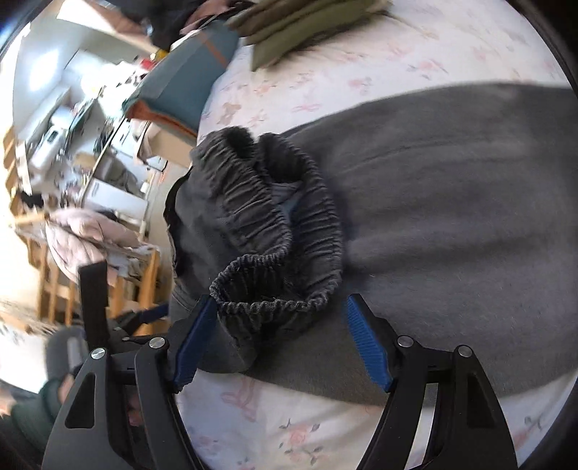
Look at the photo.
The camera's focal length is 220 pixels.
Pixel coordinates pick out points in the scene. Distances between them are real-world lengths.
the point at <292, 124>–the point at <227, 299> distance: 24 cm
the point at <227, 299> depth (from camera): 14 cm
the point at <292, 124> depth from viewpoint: 27 cm
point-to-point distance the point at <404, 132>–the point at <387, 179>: 5 cm
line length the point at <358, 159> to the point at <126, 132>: 283 cm
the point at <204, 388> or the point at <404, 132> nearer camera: the point at <404, 132>
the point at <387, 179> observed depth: 16 cm
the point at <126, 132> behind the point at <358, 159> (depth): 175 cm
